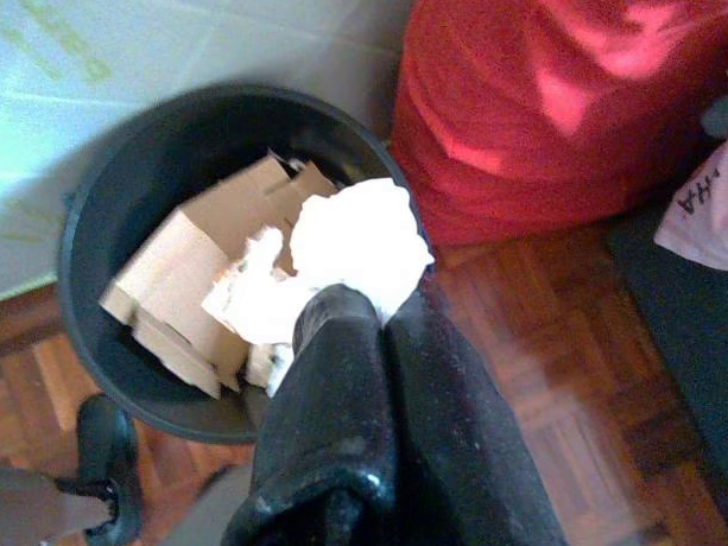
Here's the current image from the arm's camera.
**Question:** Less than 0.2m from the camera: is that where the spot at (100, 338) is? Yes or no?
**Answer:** No

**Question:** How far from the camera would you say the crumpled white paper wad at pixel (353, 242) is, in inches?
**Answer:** 3.6in

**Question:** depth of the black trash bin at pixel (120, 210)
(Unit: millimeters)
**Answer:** 442mm

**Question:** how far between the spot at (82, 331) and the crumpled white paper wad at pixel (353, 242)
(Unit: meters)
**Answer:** 0.390m

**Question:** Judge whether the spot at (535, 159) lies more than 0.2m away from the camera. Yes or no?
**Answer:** Yes

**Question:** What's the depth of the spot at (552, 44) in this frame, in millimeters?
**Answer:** 291mm

